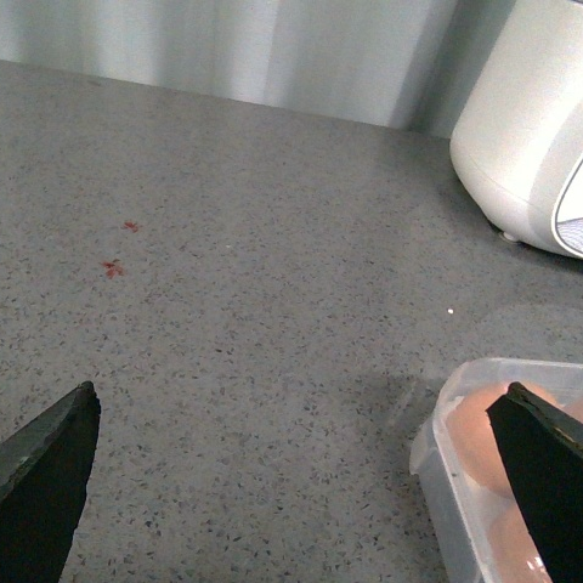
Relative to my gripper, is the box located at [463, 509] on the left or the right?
I'd say right.
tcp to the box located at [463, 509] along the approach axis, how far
I'd say 1.2 inches.
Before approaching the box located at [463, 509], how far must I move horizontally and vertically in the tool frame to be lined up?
Shift 2.5 inches to the right and 3.1 inches down.
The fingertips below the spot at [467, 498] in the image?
No.
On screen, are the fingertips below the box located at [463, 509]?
No.
